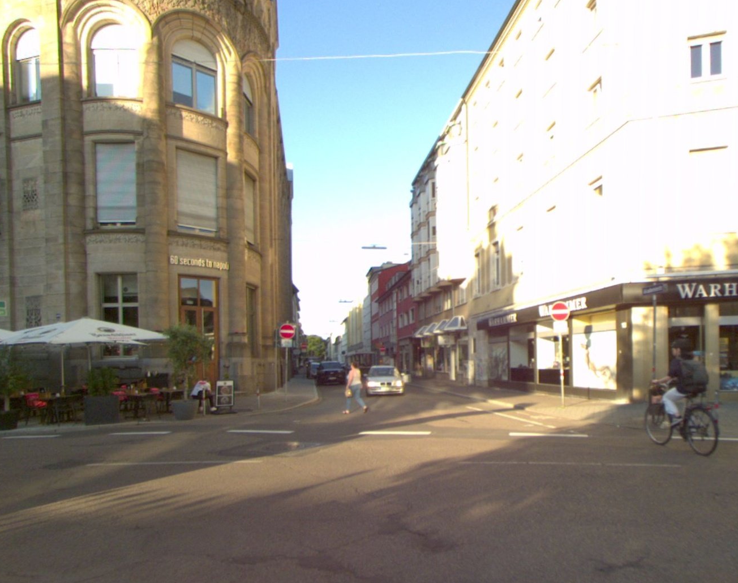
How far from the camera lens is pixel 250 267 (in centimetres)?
2662

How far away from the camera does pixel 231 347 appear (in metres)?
24.6

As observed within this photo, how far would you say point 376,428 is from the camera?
39.9 ft

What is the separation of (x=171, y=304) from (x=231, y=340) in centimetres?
284

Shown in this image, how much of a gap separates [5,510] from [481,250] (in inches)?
1002

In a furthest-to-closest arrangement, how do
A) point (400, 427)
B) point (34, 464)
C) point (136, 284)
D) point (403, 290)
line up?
1. point (403, 290)
2. point (136, 284)
3. point (400, 427)
4. point (34, 464)

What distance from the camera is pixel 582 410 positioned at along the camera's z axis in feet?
48.6

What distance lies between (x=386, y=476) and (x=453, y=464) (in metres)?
1.15

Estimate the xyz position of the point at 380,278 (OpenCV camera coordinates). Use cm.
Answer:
(227, -151, 7376)

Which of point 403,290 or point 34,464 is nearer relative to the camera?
point 34,464

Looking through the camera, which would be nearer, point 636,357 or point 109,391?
point 636,357

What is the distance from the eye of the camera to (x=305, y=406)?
2059 centimetres

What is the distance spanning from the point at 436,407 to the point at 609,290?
708 cm

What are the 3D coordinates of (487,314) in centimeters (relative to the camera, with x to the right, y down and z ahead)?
(669, 125, 2776)

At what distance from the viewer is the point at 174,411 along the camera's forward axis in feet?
62.0

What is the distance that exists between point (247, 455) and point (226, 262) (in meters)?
17.1

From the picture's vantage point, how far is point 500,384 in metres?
25.3

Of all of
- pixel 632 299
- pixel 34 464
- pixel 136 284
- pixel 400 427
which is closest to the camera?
pixel 34 464

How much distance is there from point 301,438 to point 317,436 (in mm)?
423

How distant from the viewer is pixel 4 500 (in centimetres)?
714

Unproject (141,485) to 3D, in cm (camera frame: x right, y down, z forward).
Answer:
(-304, 270, 743)

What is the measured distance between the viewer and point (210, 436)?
11660 mm

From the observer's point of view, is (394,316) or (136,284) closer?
(136,284)
